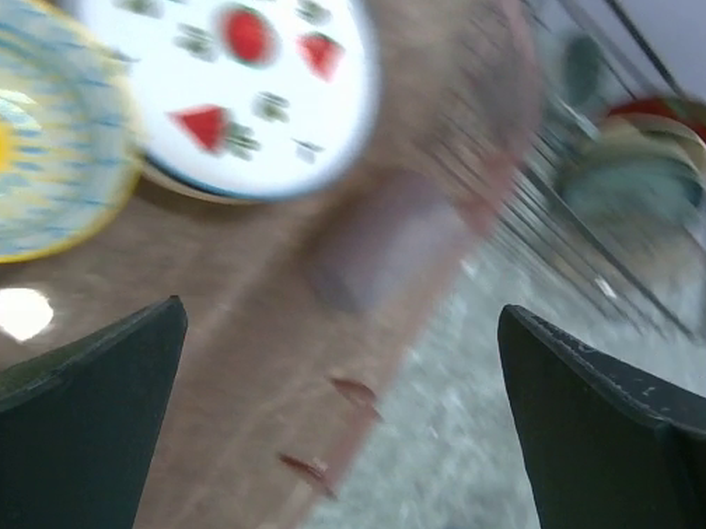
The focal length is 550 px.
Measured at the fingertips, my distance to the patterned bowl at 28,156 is 8.3 inches.
